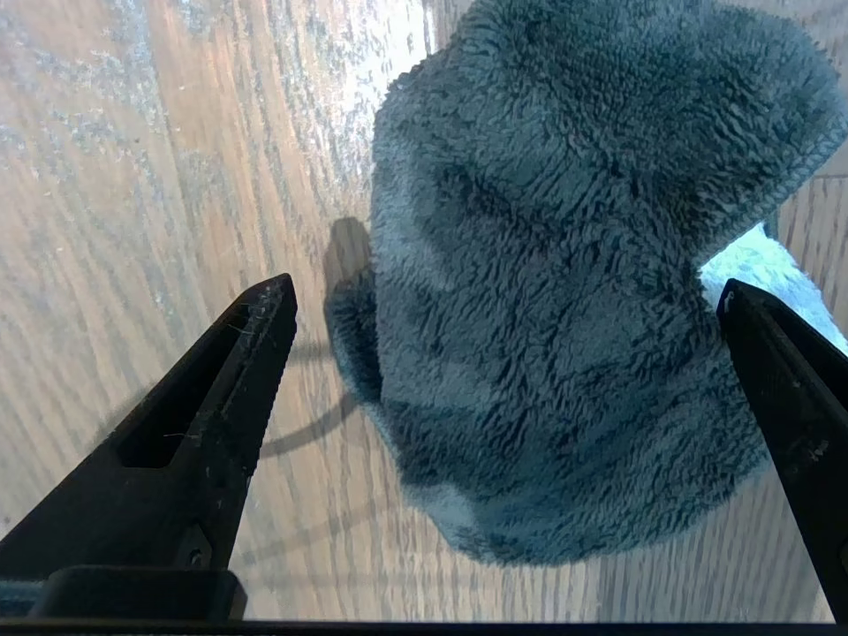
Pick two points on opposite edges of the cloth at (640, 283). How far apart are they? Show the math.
Physical size ≈ 12.8 cm
Edges: (339, 283), (812, 283)
Size in pixels = 812 − 339 = 473 px
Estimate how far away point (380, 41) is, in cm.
14.3
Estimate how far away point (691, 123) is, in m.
0.112
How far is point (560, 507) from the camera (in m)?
0.158
